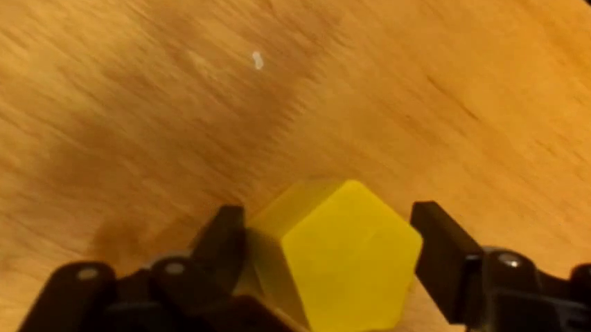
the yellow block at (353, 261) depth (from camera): 14.1 cm.
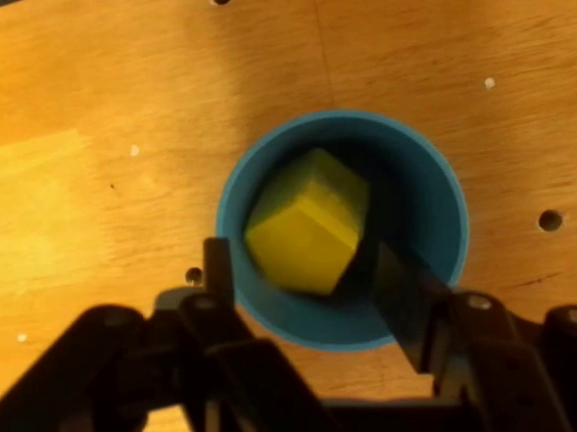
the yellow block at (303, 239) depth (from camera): 20.9 cm.
